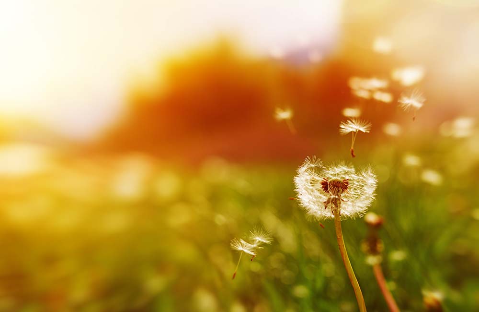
The true length of the dandelion seed head at (338, 177), not its pixel size, is 1.7 inches.
